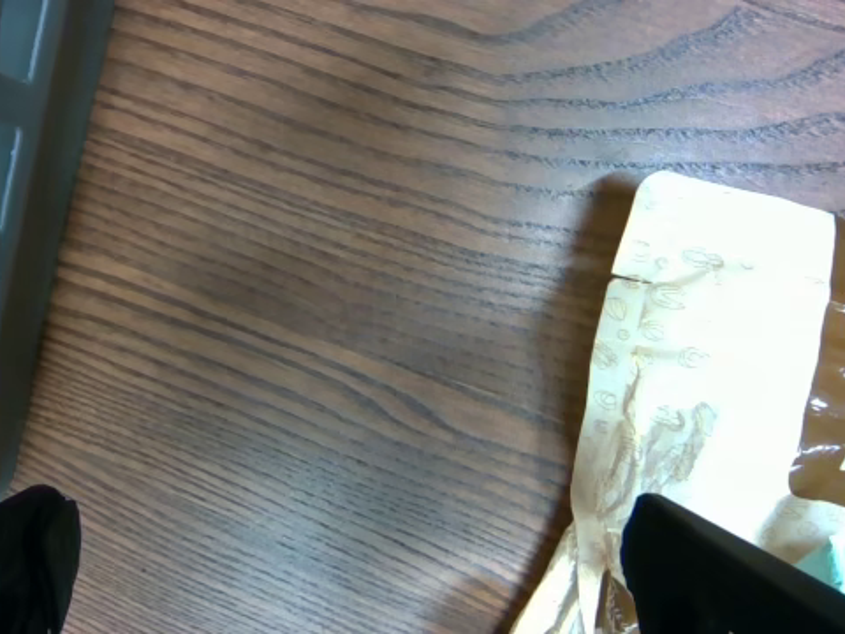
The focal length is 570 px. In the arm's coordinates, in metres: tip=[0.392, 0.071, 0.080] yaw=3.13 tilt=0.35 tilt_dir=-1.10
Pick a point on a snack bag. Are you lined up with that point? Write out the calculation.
Snack bag: at (745, 414)
Going straight down, the gripper lands at: (384, 388)
Error right in the picture ~ 0.082 m
Error up in the picture ~ 0.011 m, ignoring height (the point only appears below the landing spot because of the viewpoint)
Picture right, in the arm's axes = (cos(yaw), sin(yaw)) = (cos(3.13), sin(3.13)) = (-1.000, 0.012)
Picture up, in the arm's axes = (-sin(yaw), cos(yaw)) = (-0.012, -1.000)
Move = error right * picture right + error up * picture up = 0.082 * (-1.000, 0.012) + 0.011 * (-0.012, -1.000) = (-0.082, -0.010) m
New position = tip + move = (0.392, 0.071) + (-0.082, -0.010) = (0.310, 0.061) m
Length of the move = sqrt((-0.082)**2 + (-0.010)**2) = 0.083 m
Lined up (within 0.02 m)? 0.083 >= 0.02, so no
